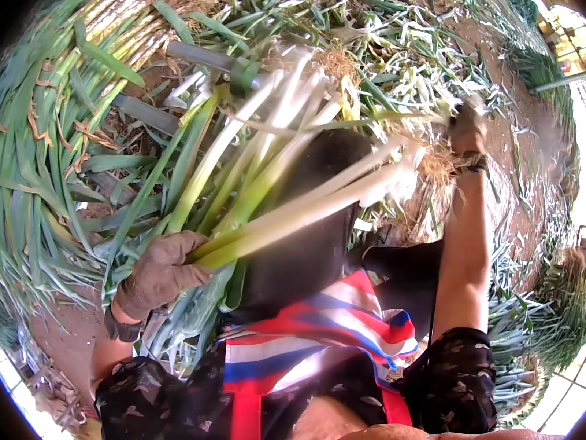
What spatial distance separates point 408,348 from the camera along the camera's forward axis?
0.33 meters

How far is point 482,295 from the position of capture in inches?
8.65

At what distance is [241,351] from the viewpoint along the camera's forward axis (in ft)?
0.76

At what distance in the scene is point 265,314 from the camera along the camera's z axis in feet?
1.10

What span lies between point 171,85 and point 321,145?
2.368ft

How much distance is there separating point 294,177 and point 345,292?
223 millimetres

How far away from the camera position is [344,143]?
0.39m

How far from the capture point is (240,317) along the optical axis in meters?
0.35

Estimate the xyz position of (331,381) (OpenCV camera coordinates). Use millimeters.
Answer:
(42, 184, 204)

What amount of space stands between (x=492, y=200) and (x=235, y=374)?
138.1cm

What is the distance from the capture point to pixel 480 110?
2.688 feet

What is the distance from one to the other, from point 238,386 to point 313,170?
1.105 ft

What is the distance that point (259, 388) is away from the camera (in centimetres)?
17.1

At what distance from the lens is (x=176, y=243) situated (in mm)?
224

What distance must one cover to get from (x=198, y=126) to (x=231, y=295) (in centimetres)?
31.9

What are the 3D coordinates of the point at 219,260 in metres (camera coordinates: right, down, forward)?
(-0.082, 0.045, 0.238)

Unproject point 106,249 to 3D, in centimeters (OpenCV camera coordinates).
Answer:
(-41.9, 6.9, 37.1)
